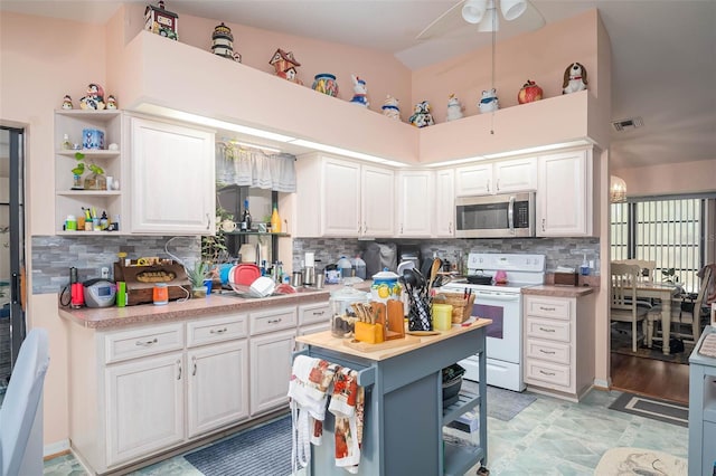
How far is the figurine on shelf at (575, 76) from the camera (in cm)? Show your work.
Edges: (575, 62), (575, 92)
Real size ≈ 26.2 cm
Size in pixels = 92 - 62 = 30 px
Focal length ≈ 420 px
Distance from the camera = focal length * real size / size in pixels = 420 * 26.2 / 30 = 366.8 cm
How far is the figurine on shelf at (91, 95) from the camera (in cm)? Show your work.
Edges: (92, 83), (92, 110)
Real size ≈ 17.8 cm
Size in pixels = 110 - 83 = 27 px
Distance from the camera = focal length * real size / size in pixels = 420 * 17.8 / 27 = 276.9 cm
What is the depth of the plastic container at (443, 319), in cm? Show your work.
Edges: (441, 303), (441, 332)
Real size ≈ 14.8 cm
Size in pixels = 332 - 303 = 29 px
Distance from the camera = focal length * real size / size in pixels = 420 * 14.8 / 29 = 214.3 cm
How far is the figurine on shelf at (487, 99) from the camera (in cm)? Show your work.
Edges: (488, 89), (488, 112)
Real size ≈ 22.3 cm
Size in pixels = 112 - 89 = 23 px
Distance from the camera = focal length * real size / size in pixels = 420 * 22.3 / 23 = 407.2 cm
